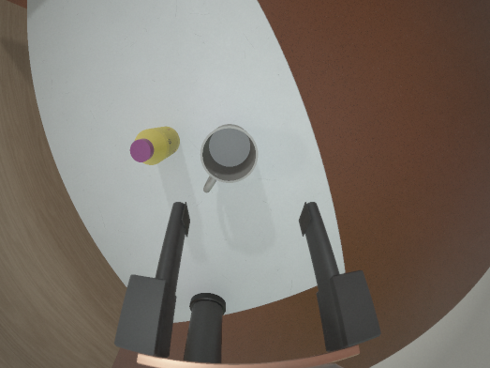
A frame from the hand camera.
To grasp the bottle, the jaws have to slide left.
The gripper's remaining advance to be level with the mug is 20.9 cm.
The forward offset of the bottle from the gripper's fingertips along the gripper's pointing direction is 13.6 cm.
